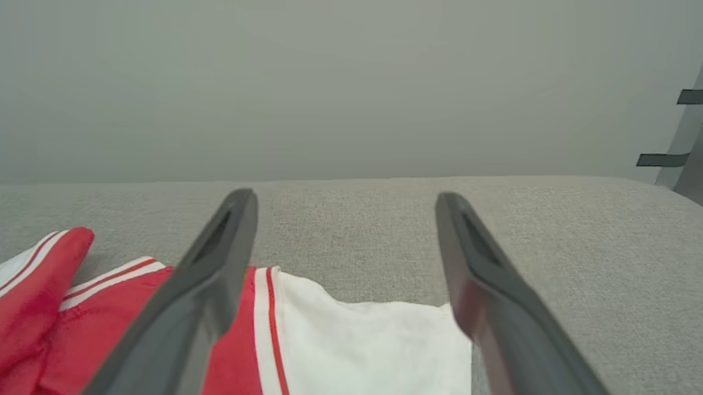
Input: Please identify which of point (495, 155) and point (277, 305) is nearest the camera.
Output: point (277, 305)
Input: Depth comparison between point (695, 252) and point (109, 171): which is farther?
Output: point (109, 171)
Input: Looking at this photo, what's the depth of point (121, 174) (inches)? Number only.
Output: 24.7
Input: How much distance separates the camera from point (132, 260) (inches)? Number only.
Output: 12.0
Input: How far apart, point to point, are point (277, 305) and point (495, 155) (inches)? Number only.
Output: 15.4
